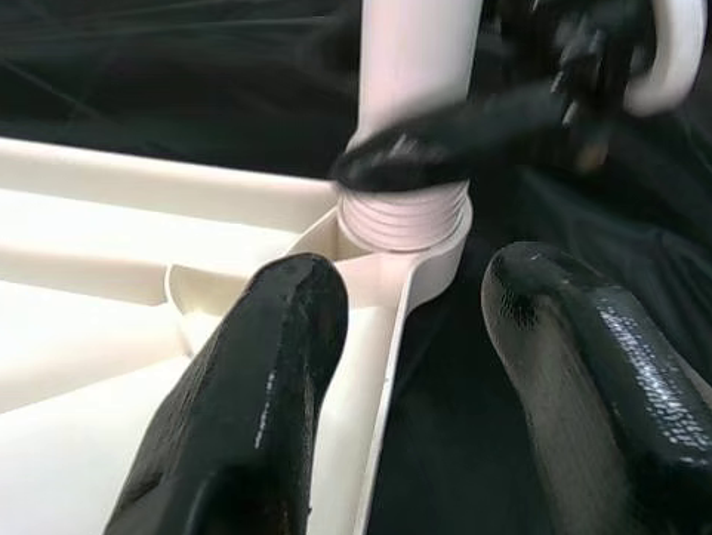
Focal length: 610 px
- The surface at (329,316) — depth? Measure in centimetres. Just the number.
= 8.6
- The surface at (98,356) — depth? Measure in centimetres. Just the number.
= 22.3
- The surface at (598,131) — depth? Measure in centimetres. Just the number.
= 16.8
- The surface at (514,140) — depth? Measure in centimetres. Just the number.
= 16.1
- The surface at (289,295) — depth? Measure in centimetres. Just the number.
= 7.9
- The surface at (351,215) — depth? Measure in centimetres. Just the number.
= 20.2
